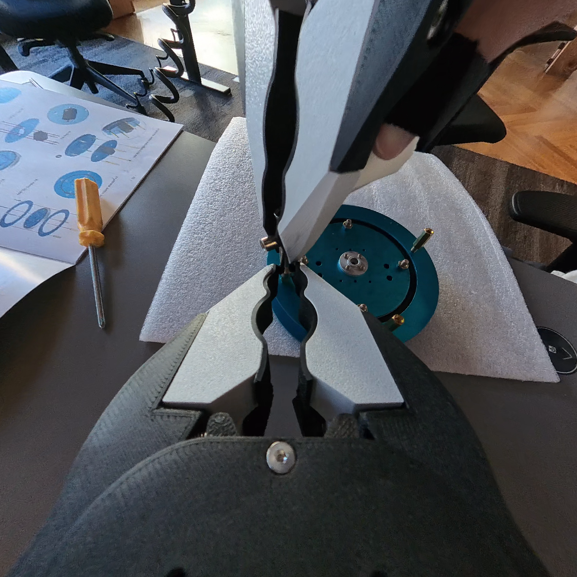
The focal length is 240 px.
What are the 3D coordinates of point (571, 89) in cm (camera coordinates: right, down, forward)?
(245.5, -172.9, 210.2)

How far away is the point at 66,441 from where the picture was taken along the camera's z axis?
0.14m

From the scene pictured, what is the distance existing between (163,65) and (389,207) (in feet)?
8.27

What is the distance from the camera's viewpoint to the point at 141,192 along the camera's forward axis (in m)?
0.24

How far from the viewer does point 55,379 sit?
152 millimetres

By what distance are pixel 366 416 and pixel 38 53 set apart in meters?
3.19

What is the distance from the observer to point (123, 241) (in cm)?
20.7

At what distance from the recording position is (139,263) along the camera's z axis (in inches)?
7.77

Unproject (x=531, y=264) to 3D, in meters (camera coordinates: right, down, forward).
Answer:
(0.367, -0.036, 0.365)

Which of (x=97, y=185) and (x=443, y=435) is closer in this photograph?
(x=443, y=435)

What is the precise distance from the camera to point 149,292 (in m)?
0.18

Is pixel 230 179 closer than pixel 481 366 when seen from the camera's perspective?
No

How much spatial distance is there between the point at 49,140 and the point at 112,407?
0.34 metres

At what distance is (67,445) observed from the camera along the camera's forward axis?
5.37 inches

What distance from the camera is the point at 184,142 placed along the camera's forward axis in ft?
0.91

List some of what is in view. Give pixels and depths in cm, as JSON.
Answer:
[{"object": "blue metal disc", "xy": [374, 281], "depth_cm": 16.6}, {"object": "small greenish standoff", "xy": [285, 280], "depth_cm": 15.9}, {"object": "printed sheet", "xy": [47, 156], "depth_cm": 24.6}, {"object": "white foam sheet", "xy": [468, 281], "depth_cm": 19.8}, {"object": "yellow-handled screwdriver", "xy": [89, 203], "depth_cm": 20.3}, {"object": "brass standoff", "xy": [421, 239], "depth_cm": 16.9}]

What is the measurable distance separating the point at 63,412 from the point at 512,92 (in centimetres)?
322.3

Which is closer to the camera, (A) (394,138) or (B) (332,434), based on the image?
(B) (332,434)
